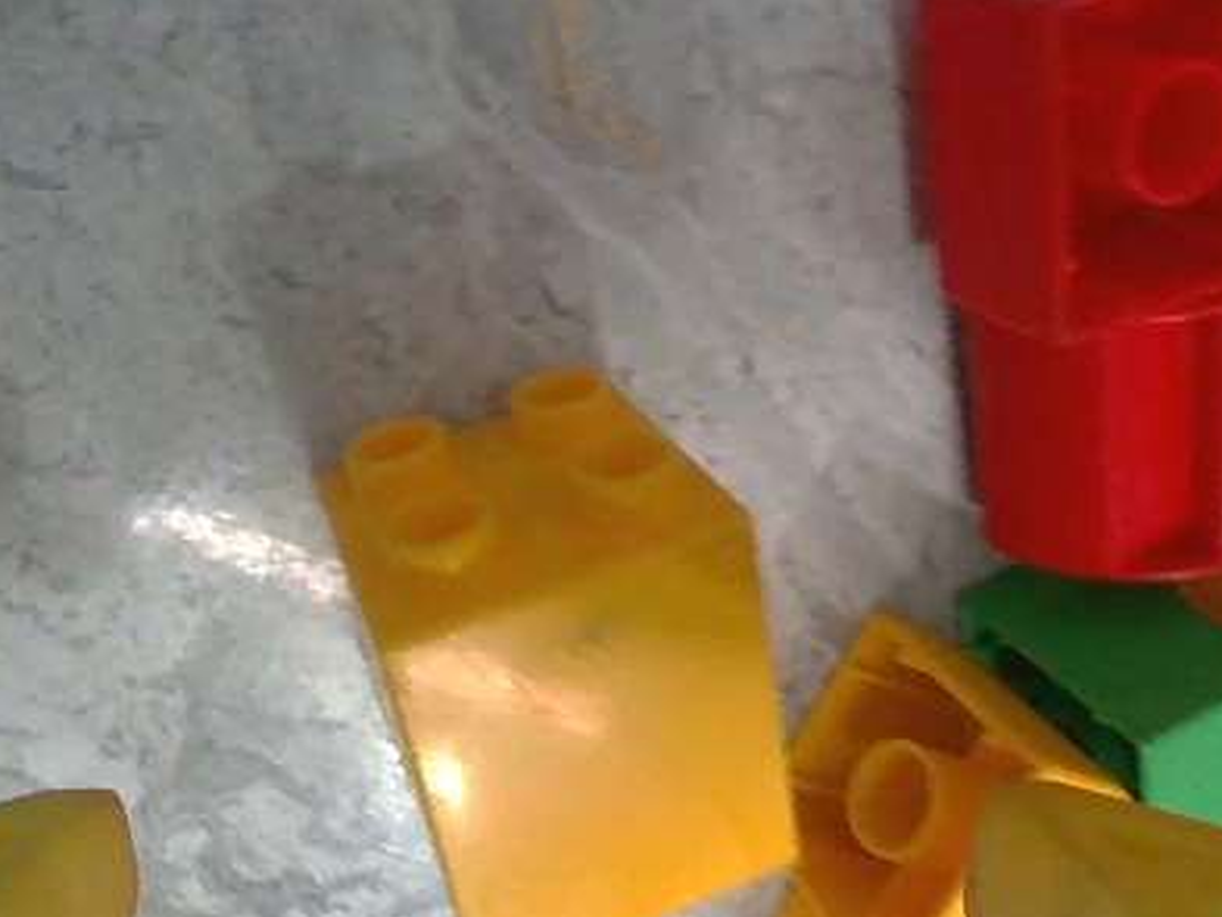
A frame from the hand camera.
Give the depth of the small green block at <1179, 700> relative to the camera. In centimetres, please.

about 12.6 cm

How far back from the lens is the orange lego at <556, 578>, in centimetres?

about 9.7 cm

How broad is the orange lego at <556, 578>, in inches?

about 1.2 in

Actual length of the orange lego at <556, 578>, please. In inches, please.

about 1.9 in

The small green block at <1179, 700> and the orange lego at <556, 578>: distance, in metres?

about 0.074 m

